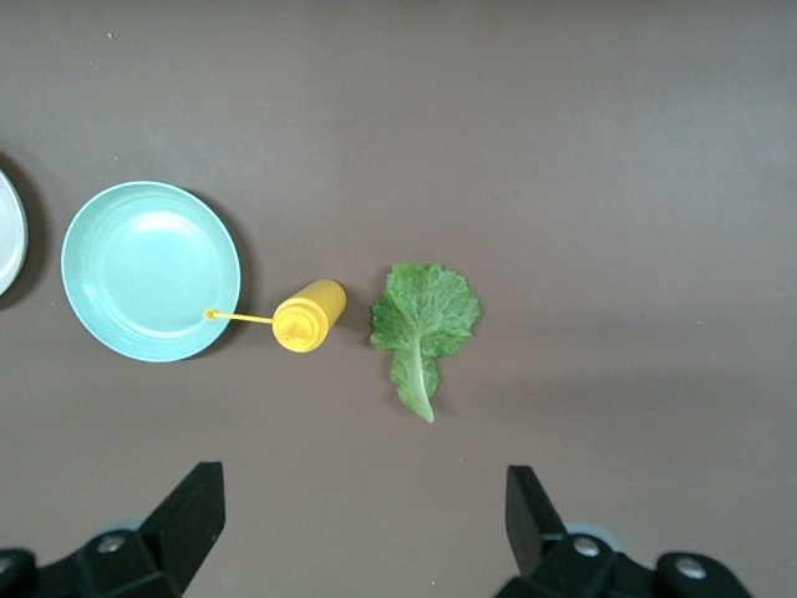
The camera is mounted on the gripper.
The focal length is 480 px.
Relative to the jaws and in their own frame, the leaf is 4 cm right, 1 cm up and 37 cm forward.
